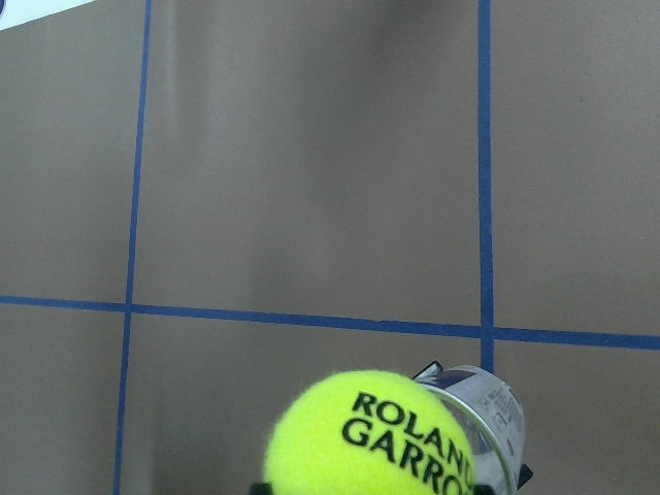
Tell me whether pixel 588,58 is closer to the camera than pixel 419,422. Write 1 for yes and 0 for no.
0

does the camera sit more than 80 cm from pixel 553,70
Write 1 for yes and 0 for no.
0

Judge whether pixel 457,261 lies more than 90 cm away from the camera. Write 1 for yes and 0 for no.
0

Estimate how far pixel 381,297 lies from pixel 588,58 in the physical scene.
25.8 cm

